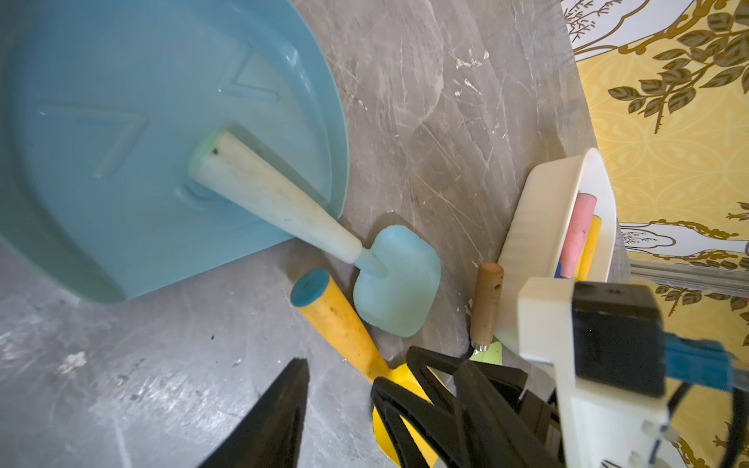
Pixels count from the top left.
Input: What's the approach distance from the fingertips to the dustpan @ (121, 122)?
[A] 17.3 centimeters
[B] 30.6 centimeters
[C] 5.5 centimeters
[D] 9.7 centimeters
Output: [C] 5.5 centimeters
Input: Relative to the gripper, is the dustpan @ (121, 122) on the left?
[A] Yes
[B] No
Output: [A] Yes
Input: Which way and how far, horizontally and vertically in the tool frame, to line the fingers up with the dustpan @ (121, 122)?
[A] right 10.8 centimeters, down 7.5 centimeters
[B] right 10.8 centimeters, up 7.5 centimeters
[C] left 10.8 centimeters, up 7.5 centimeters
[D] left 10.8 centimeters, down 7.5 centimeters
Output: [C] left 10.8 centimeters, up 7.5 centimeters
